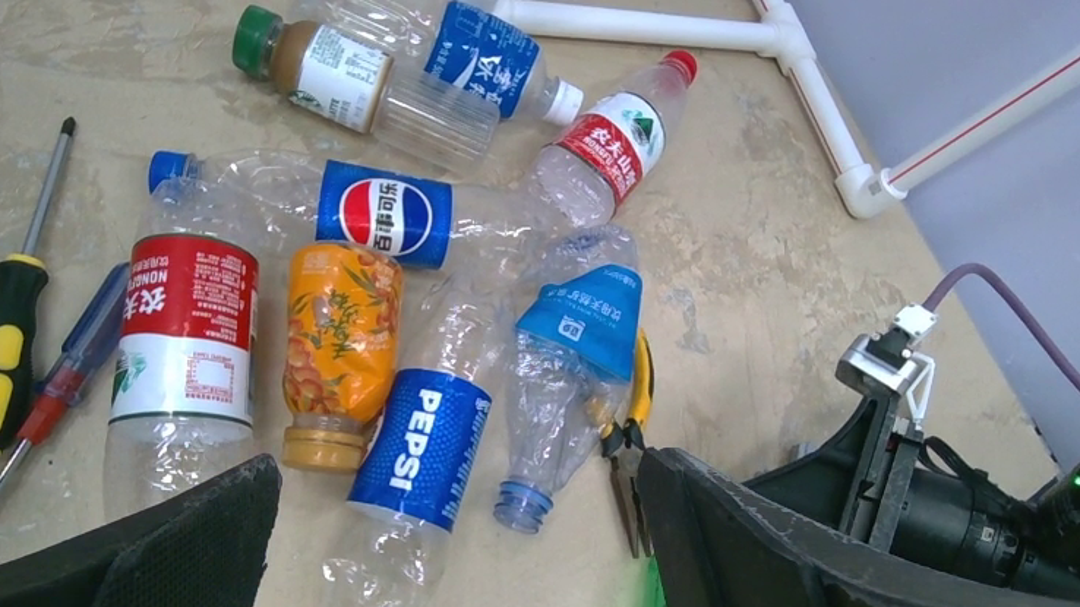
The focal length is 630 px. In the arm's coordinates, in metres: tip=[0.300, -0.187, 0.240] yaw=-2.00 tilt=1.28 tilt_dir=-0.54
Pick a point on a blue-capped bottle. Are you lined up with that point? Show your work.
Blue-capped bottle: pixel (384, 563)
Where the gripper would land, going straight down: (349, 550)
Error right in the image ≈ 0.017 m
Error up in the image ≈ -0.006 m
Image right, in the arm's axes = (cos(yaw), sin(yaw)) = (cos(-2.00), sin(-2.00)) = (-0.416, -0.909)
Image up, in the arm's axes = (-sin(yaw), cos(yaw)) = (0.909, -0.416)
Move = error right × image right + error up × image up = 0.017 × (-0.416, -0.909) + (-0.006) × (0.909, -0.416) = (-0.013, -0.013) m
Target = tip + move = (0.300, -0.187) + (-0.013, -0.013) = (0.287, -0.200) m
Distance to move = √((-0.013)² + (-0.013)²) = 0.018 m
Lined up (within 0.02 m)? 0.018 < 0.02, so yes
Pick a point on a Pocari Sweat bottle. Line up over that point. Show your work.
Pocari Sweat bottle: pixel (450, 37)
Where the gripper would land, going straight down: (349, 550)
Error right in the image ≈ 0.027 m
Error up in the image ≈ 0.328 m
Image right, in the arm's axes = (cos(yaw), sin(yaw)) = (cos(-2.00), sin(-2.00)) = (-0.416, -0.909)
Image up, in the arm's axes = (-sin(yaw), cos(yaw)) = (0.909, -0.416)
Move = error right × image right + error up × image up = 0.027 × (-0.416, -0.909) + 0.328 × (0.909, -0.416) = (0.287, -0.161) m
Target = tip + move = (0.300, -0.187) + (0.287, -0.161) = (0.587, -0.348) m
Distance to move = √(0.287² + (-0.161)²) = 0.329 m
Lined up before moving (within 0.02 m)? 0.329 ≥ 0.02, so no
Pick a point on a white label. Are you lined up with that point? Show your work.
White label: pixel (346, 66)
Where the gripper would land, going straight down: (349, 550)
Error right in the image ≈ -0.036 m
Error up in the image ≈ 0.284 m
Image right, in the arm's axes = (cos(yaw), sin(yaw)) = (cos(-2.00), sin(-2.00)) = (-0.416, -0.909)
Image up, in the arm's axes = (-sin(yaw), cos(yaw)) = (0.909, -0.416)
Move = error right × image right + error up × image up = -0.036 × (-0.416, -0.909) + 0.284 × (0.909, -0.416) = (0.273, -0.085) m
Target = tip + move = (0.300, -0.187) + (0.273, -0.085) = (0.573, -0.272) m
Distance to move = √(0.273² + (-0.085)²) = 0.286 m
Lined up (within 0.02 m)? 0.286 ≥ 0.02, so no
